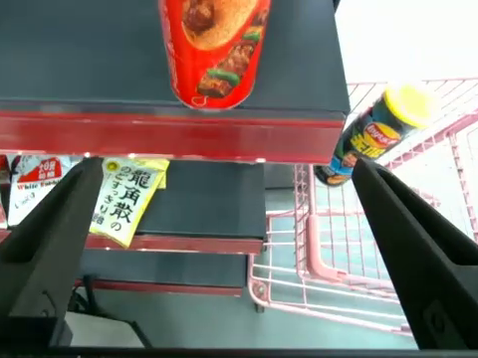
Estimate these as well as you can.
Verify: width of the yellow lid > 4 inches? no
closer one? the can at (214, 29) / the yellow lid the can
